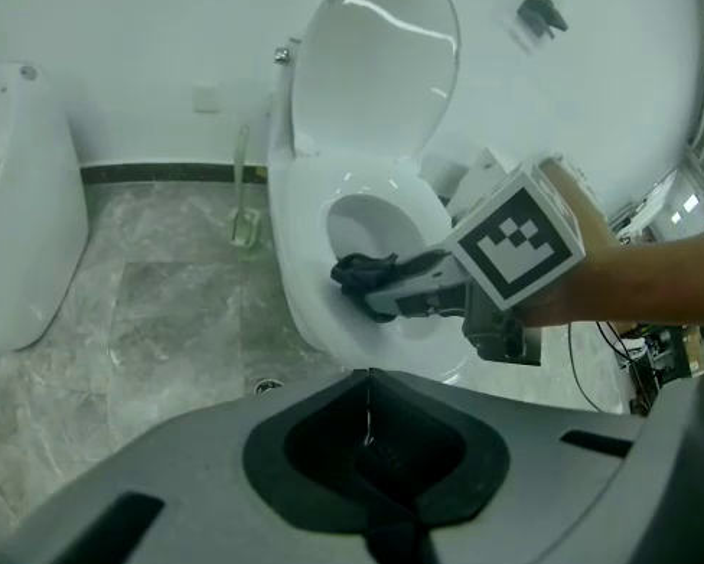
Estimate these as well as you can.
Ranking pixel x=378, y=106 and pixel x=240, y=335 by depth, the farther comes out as pixel x=240, y=335.
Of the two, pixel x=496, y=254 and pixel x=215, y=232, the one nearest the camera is pixel x=496, y=254.
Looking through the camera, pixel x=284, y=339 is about 0.62 m away.
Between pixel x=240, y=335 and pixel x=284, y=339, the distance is 0.13 m.
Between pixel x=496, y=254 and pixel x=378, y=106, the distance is 0.44 m.
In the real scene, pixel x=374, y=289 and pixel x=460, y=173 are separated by 1.15 m, point to point.
